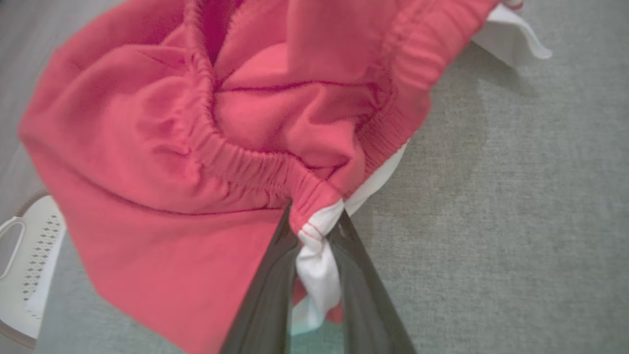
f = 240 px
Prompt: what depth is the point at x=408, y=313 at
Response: ~0.100 m

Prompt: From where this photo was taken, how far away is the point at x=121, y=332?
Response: ~0.123 m

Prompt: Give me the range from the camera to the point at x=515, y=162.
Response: ~0.111 m

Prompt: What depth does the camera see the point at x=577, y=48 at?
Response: ~0.126 m

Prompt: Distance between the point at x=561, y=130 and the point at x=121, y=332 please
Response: ~0.250 m

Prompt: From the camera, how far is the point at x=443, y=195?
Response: ~0.112 m

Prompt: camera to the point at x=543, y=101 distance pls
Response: ~0.118 m

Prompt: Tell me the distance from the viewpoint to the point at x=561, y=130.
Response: ~0.112 m

